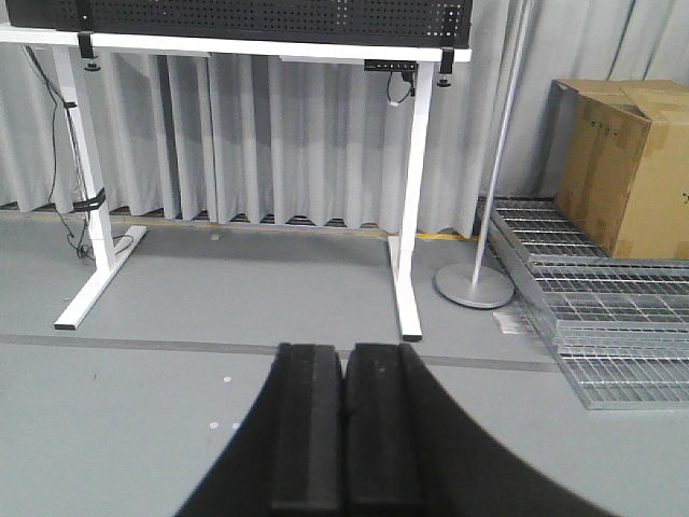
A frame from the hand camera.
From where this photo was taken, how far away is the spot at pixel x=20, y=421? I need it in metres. 1.297
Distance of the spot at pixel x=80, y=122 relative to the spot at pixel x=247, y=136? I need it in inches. 24.8
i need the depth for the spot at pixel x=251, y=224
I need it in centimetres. 228.5
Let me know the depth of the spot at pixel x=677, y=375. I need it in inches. 59.7
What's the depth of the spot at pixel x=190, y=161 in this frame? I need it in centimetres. 216.1
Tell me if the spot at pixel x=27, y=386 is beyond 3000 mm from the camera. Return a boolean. false
